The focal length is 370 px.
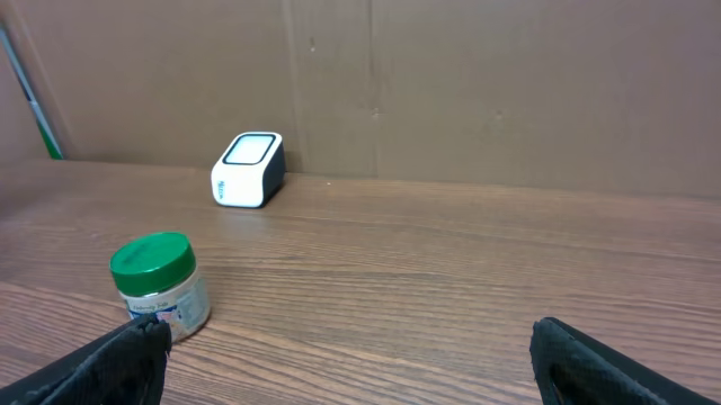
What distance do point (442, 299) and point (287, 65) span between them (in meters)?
0.462

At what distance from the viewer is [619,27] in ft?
1.512

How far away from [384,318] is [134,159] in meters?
0.755

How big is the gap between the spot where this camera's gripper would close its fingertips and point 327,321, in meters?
0.267

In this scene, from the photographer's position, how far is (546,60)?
50.0 centimetres

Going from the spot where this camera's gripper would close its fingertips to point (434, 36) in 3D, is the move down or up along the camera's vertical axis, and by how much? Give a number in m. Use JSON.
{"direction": "up", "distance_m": 0.275}

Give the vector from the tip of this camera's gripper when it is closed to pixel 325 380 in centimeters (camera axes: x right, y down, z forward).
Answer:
(-2.6, 10.9, 19.6)

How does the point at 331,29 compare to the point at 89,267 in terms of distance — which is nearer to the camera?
the point at 89,267

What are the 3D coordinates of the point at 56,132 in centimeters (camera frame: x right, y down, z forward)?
(-72.8, -16.7, 87.7)

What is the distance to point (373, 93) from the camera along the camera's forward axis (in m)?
0.594

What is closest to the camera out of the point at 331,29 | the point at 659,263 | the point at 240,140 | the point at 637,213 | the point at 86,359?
the point at 86,359

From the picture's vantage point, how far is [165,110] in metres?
0.744

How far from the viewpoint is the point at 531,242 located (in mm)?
446

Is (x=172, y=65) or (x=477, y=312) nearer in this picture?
(x=477, y=312)

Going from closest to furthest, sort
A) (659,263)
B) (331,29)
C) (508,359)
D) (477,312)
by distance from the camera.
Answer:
(508,359)
(477,312)
(659,263)
(331,29)

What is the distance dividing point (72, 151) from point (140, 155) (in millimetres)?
217

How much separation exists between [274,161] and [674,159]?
584 mm

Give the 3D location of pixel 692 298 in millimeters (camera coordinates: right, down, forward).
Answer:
(320, 93, 346)

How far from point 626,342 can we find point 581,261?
0.380ft

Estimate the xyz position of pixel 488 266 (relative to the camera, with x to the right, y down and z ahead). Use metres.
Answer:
(0.147, 0.073, 0.410)

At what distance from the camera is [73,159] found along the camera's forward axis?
89.8 centimetres

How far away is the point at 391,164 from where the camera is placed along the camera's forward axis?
2.096ft

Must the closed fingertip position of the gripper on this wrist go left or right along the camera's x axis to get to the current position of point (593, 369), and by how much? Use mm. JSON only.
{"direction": "right", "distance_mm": 47}

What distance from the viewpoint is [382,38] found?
0.553 meters

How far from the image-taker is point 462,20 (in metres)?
0.511

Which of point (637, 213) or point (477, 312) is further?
point (637, 213)

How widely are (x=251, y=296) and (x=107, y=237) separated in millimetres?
282
